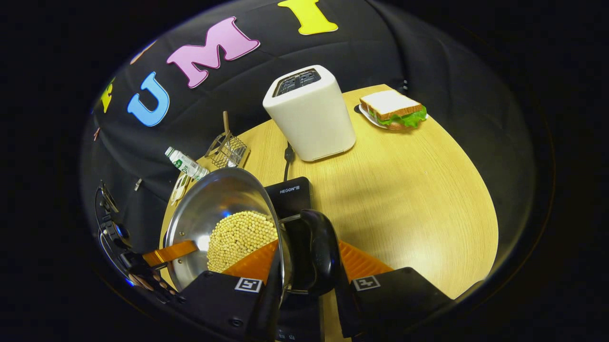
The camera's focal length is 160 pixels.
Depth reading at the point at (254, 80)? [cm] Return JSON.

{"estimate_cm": 49}

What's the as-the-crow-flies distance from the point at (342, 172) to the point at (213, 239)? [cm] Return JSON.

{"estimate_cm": 27}

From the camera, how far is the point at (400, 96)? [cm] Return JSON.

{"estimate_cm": 25}

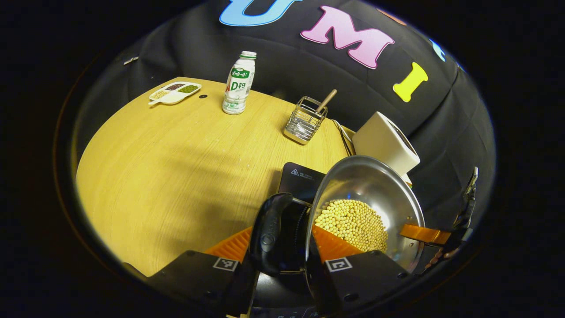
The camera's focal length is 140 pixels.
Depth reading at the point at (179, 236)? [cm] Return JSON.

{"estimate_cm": 14}

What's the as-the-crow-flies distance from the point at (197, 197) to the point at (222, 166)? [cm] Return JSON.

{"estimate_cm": 8}

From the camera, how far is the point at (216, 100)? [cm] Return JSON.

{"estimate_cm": 38}

